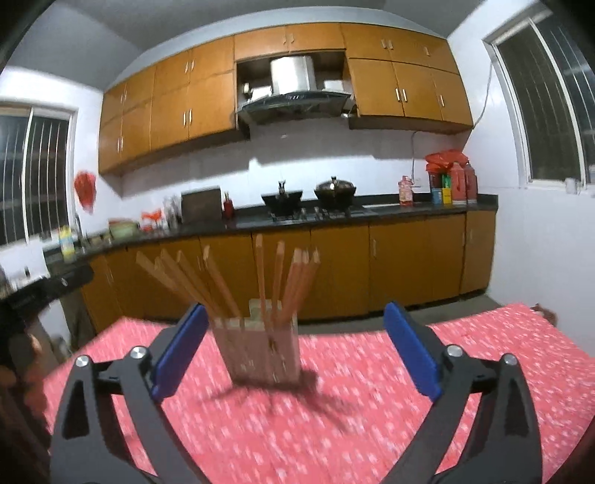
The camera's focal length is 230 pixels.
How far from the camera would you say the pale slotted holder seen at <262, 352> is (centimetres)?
Approx. 31.1cm.
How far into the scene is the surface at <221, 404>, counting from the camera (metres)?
Approx. 0.294m.
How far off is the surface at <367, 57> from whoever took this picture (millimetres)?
Approx. 1312mm.
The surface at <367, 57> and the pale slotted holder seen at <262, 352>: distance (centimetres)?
Approx. 202.5cm.
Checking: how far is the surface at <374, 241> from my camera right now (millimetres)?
Approx. 1420mm.
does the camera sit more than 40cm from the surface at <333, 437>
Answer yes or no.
No.
